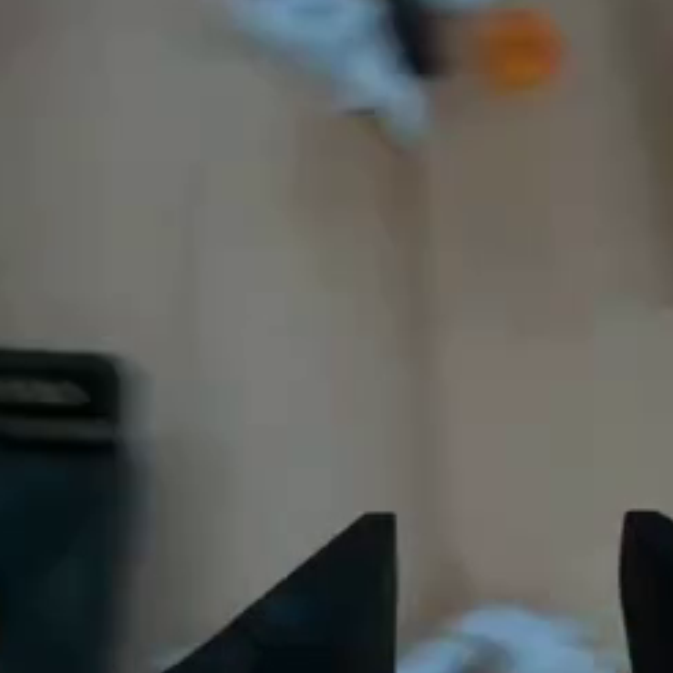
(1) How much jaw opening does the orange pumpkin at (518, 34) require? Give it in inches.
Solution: 1in
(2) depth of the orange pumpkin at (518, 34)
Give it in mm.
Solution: 281mm
